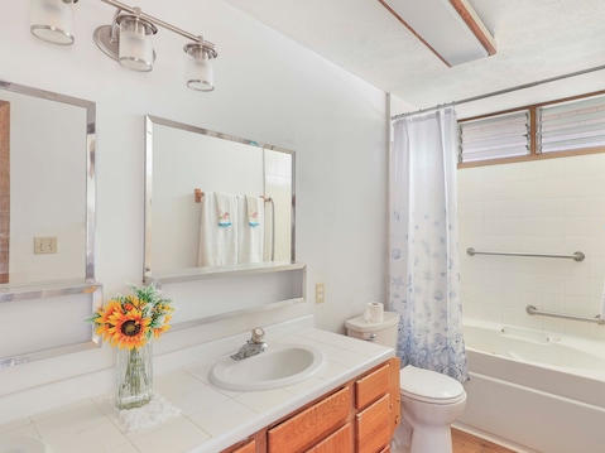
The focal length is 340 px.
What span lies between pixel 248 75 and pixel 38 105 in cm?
85

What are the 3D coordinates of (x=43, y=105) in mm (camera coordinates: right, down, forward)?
(-810, -384, 1167)

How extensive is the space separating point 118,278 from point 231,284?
474mm

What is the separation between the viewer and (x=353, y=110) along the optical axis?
2.26 metres

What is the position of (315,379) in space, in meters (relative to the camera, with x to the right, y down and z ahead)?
(0.05, 0.57, 1.27)

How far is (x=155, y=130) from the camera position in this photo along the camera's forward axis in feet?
4.54

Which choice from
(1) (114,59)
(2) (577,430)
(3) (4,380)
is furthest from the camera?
(2) (577,430)

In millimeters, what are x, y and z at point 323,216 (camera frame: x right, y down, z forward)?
(137, -61, 2061)

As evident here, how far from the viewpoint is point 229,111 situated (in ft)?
5.31

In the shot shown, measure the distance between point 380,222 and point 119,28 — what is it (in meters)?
1.87

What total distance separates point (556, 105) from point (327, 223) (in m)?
2.15

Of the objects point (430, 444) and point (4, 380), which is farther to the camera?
point (430, 444)

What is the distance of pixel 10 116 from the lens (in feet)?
3.68

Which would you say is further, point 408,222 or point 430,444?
point 408,222

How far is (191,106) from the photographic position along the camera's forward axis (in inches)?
58.8

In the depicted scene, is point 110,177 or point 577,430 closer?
point 110,177

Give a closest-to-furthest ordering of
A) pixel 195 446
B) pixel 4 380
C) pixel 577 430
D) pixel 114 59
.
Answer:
pixel 195 446 < pixel 4 380 < pixel 114 59 < pixel 577 430

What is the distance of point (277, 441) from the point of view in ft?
3.52

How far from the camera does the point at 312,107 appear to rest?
6.57ft

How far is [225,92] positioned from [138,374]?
119 cm

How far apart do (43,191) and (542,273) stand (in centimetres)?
313

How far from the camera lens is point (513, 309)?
2724mm

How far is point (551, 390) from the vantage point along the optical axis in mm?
1947
